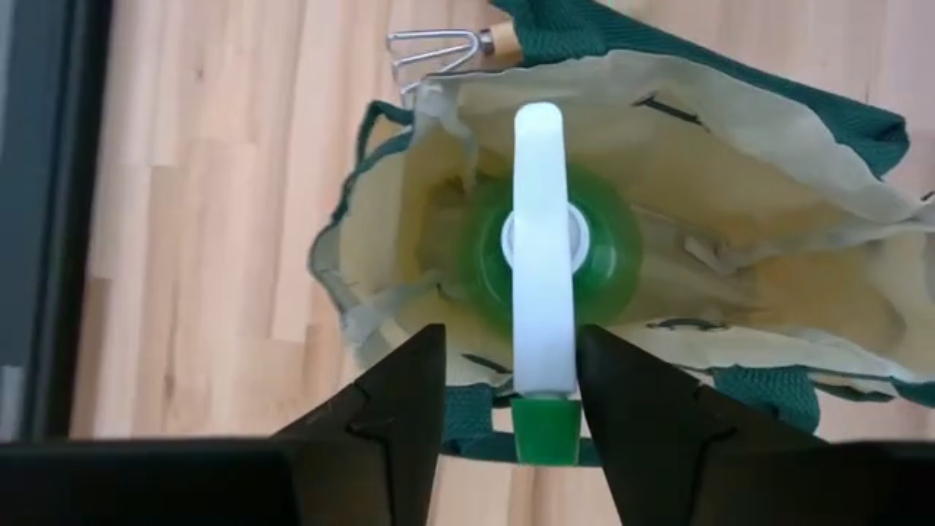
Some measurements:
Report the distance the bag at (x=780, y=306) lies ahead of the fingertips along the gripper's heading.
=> about 11.9 cm
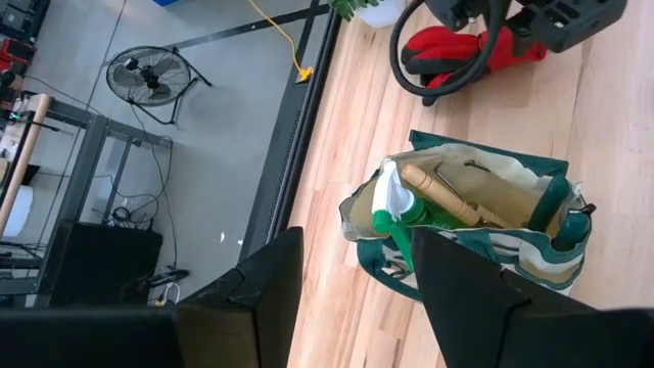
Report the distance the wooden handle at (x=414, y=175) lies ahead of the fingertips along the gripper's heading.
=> about 17.2 cm
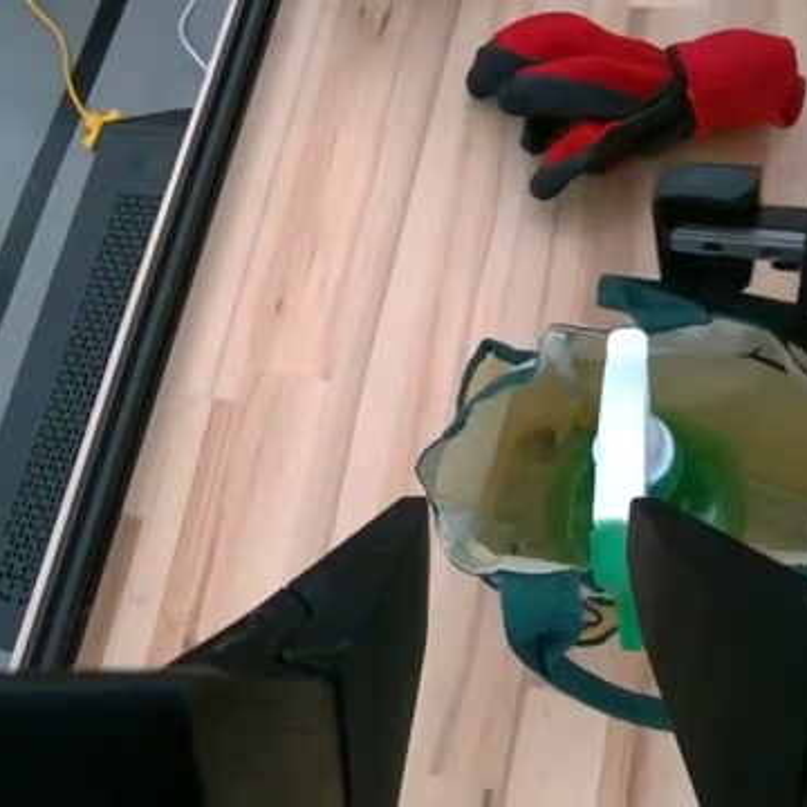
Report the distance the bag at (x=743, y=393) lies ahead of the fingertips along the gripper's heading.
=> about 14.1 cm
